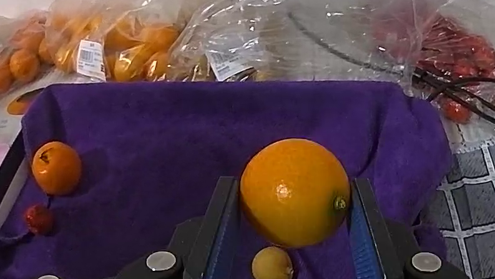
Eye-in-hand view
nearer of the purple towel at (156,146) and the large orange at (294,186): The large orange
required jaw opening for the large orange at (294,186): 3 cm
dist the large orange at (294,186) to the purple towel at (156,146): 23 cm
